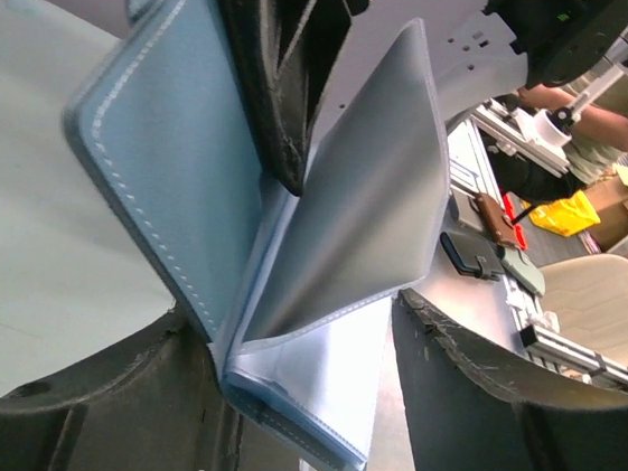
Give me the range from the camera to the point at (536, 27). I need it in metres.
0.385 m.
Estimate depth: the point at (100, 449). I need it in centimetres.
6.6 cm.
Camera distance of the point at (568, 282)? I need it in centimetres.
142.9 cm.
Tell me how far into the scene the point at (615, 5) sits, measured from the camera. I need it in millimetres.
355 mm.
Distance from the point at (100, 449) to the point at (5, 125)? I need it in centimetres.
49.5 cm.
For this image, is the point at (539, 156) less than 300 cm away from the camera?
Yes.
